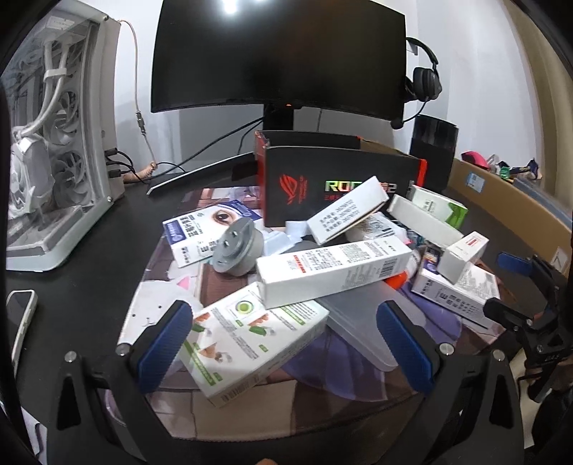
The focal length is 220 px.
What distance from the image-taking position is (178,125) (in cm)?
56.7

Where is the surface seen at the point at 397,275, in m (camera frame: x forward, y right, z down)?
(0.182, 0.104, 0.034)

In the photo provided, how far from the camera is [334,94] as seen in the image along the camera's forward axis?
0.42 meters

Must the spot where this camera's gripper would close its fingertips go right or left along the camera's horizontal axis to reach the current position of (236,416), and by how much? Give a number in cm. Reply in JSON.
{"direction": "left", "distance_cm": 2.8}

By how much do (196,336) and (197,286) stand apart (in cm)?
7.5

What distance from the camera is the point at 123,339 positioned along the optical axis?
0.13m

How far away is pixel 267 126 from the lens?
0.56 meters

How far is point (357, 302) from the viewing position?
15.1 centimetres

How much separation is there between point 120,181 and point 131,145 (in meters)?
0.31

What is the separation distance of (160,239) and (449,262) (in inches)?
12.78

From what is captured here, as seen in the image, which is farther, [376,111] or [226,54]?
[376,111]

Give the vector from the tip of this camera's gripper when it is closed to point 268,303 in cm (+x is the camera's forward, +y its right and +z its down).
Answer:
(1.0, -1.1, 0.8)

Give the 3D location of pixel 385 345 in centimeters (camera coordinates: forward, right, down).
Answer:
(12.6, 6.9, 7.3)

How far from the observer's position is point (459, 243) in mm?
169

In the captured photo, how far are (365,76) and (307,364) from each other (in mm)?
574

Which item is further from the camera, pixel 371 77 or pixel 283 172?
pixel 371 77

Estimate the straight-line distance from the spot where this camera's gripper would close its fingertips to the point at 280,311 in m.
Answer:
0.02

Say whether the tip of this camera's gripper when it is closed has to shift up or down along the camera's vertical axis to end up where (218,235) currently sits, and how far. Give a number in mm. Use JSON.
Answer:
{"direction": "up", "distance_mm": 38}

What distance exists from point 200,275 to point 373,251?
0.16m

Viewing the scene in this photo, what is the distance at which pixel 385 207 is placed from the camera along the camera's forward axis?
0.30 metres

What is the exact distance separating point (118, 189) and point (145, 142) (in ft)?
1.03

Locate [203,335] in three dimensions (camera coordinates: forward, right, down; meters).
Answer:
(0.123, -0.051, 0.061)

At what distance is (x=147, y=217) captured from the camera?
11.98 inches

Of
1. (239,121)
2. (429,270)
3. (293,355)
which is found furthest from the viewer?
(239,121)

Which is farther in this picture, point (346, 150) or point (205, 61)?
point (205, 61)

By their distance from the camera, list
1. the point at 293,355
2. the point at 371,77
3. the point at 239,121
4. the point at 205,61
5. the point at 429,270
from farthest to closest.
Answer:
the point at 239,121 → the point at 371,77 → the point at 205,61 → the point at 429,270 → the point at 293,355

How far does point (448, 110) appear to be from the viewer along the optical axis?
50.2 cm
